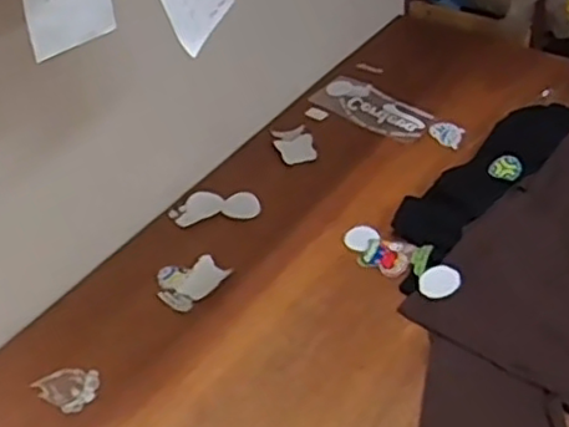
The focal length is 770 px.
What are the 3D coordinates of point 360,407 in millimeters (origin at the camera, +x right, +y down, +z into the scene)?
(96, 242, 977)

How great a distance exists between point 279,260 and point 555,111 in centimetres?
57.9

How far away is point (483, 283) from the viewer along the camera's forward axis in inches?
43.01

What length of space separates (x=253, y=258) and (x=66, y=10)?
2.182 ft

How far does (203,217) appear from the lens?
4.188 feet

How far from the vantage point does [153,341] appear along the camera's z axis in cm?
109.4

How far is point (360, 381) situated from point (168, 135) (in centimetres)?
57.2

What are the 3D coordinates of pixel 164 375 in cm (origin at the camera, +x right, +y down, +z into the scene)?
(-15.7, 21.4, 105.2)

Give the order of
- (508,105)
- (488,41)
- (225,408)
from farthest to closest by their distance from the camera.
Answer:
(488,41), (508,105), (225,408)

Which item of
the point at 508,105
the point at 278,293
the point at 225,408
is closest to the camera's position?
the point at 225,408

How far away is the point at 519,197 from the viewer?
47.69 inches

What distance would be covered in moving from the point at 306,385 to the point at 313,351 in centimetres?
5.4

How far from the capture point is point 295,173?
53.32 inches

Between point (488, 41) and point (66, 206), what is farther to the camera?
point (488, 41)

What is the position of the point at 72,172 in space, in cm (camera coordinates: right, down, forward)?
(-31.2, -6.2, 116.6)

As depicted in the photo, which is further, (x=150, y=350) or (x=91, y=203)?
(x=91, y=203)

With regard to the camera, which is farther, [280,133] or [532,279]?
[280,133]

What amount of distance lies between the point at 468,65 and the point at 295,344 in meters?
0.769

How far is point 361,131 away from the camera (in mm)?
1441

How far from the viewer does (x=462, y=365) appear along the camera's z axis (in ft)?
3.338

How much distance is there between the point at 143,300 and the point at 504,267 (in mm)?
529

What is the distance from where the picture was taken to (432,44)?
1624 mm

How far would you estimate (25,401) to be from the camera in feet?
3.437
